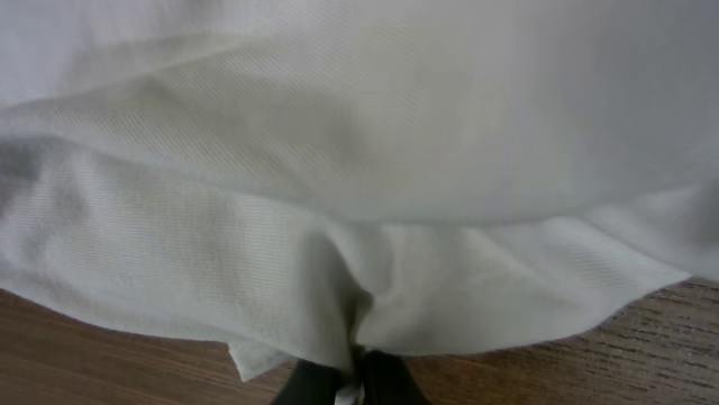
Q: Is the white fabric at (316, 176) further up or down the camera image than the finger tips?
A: up
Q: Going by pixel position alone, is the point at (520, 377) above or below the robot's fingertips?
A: below
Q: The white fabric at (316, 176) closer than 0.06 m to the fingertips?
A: yes
